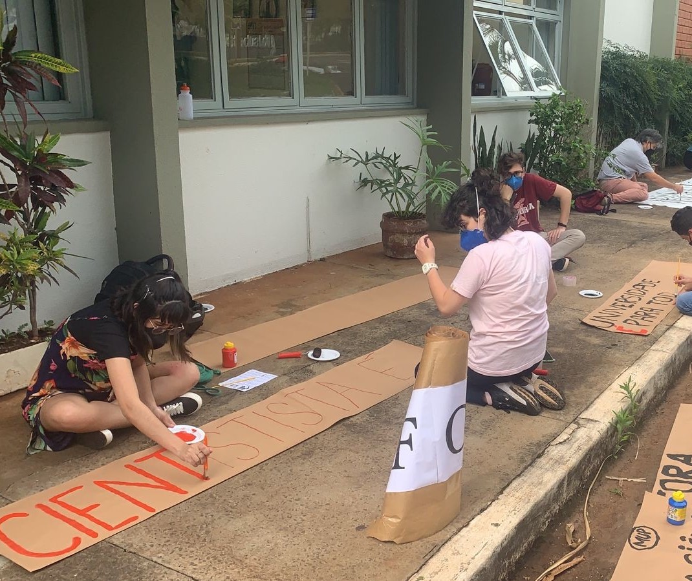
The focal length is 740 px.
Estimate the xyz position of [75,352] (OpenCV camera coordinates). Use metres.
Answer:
(-1.18, 0.27, 3.22)

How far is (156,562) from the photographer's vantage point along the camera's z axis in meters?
2.54

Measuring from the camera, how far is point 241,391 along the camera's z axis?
4.02m

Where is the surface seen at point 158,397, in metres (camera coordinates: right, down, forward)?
(-0.92, 0.52, 3.60)

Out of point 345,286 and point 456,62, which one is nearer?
point 345,286

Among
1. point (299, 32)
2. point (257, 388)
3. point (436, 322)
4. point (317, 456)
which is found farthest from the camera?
point (299, 32)

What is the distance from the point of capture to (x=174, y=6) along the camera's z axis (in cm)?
566

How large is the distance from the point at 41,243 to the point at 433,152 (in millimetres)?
5121

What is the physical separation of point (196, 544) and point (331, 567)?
504 mm

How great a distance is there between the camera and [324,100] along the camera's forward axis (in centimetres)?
714

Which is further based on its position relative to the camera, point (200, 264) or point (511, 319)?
point (200, 264)

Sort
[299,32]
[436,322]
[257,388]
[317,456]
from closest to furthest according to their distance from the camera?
[317,456]
[257,388]
[436,322]
[299,32]

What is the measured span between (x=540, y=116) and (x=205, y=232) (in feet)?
18.1

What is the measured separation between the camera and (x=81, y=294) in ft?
16.5

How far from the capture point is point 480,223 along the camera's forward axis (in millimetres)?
3572

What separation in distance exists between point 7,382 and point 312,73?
14.1 ft

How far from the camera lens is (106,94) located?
5.03 m

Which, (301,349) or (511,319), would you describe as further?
(301,349)

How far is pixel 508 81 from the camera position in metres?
10.2

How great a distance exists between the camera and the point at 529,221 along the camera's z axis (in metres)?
6.08

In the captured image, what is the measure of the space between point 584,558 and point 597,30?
33.0ft

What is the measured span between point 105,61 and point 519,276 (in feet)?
10.5

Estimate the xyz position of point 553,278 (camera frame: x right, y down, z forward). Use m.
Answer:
(1.09, -0.06, 3.90)
